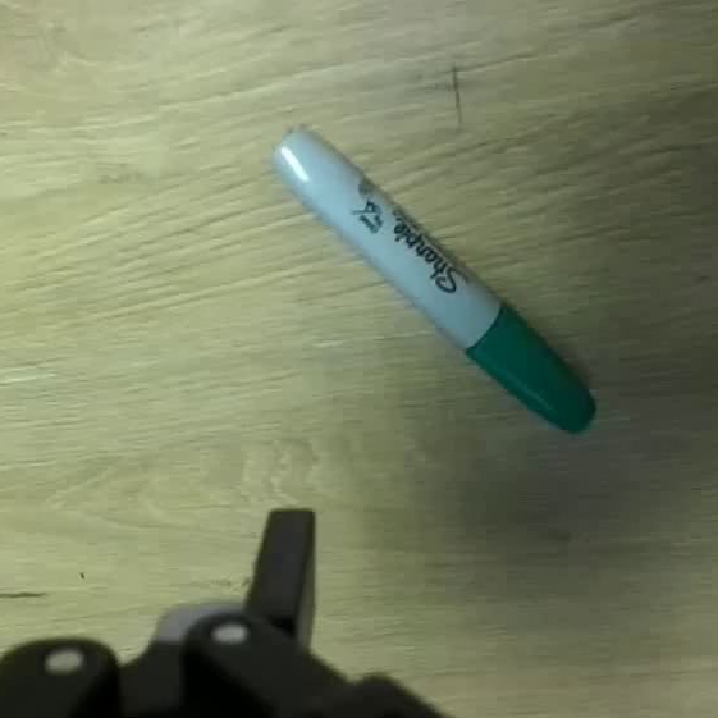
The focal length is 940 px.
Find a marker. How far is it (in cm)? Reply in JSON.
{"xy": [435, 280], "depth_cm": 29.9}
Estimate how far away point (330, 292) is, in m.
0.32
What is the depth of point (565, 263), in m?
0.31
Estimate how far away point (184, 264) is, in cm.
31.9
